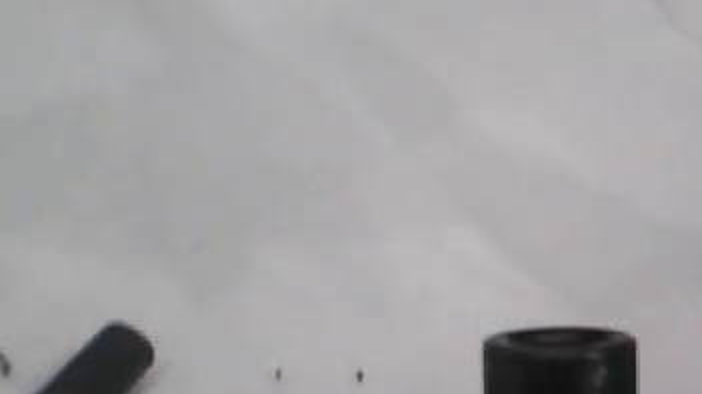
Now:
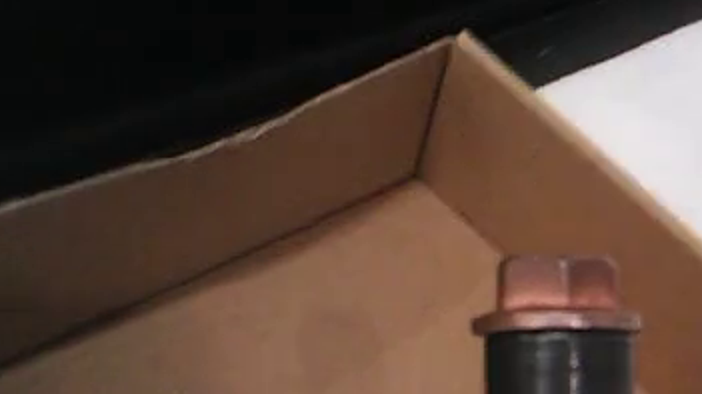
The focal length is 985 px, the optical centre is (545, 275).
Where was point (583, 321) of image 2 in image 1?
moved
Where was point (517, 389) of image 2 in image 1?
moved
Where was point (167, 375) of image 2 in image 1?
out of view
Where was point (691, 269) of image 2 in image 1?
out of view
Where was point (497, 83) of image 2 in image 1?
out of view
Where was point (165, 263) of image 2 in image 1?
out of view
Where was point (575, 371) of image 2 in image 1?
moved
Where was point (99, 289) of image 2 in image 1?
out of view
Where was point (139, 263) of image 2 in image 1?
out of view
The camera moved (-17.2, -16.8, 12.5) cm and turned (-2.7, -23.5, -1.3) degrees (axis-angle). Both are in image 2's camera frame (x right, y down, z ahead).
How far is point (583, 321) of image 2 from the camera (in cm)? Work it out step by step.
Match in image 1: it moved, so can't triangulate
Depth by eye ≈ 10.8 cm
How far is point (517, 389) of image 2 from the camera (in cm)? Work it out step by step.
Match in image 1: it moved, so can't triangulate
Depth by eye ≈ 10.8 cm
